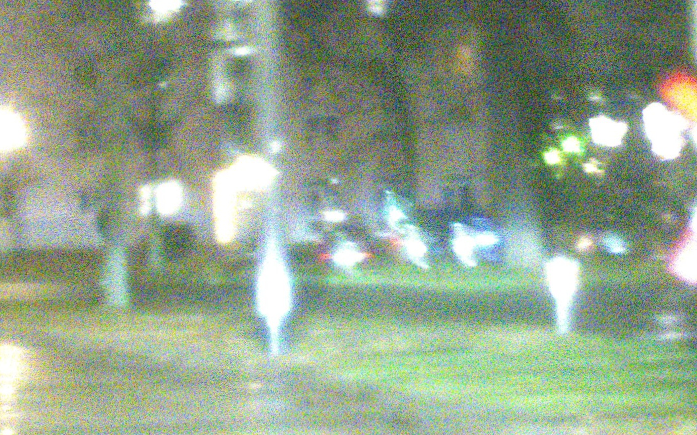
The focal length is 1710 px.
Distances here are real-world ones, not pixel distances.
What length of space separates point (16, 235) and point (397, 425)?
60523mm

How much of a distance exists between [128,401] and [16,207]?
61786mm

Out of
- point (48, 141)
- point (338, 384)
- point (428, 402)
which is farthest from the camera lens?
point (48, 141)

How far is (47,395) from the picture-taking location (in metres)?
14.8

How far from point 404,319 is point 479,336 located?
12.8 feet

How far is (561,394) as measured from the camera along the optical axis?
1387cm

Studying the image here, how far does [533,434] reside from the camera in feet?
37.7

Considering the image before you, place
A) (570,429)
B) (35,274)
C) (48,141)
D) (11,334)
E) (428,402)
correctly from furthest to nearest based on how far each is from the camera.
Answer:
(48,141)
(35,274)
(11,334)
(428,402)
(570,429)

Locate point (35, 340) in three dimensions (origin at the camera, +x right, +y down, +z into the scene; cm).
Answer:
(-397, 155, 2175)

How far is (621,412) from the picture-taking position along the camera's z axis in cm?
1262

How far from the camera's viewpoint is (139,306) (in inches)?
982

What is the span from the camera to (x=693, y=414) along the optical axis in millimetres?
12434

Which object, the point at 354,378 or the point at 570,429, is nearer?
the point at 570,429

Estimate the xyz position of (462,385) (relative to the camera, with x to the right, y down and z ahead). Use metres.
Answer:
(0.96, 1.42, 14.42)

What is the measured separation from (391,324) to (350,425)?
30.8 feet

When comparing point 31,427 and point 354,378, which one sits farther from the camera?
point 354,378

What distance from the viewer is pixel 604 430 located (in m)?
10.6

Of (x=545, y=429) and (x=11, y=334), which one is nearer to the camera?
(x=545, y=429)

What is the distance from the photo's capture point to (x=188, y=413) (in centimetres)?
1316

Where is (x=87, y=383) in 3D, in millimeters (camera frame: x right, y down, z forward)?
(-2421, 1533, 15873)

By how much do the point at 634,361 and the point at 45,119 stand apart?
59675mm

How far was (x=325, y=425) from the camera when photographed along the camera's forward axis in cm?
1216

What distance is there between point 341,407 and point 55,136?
6254 centimetres
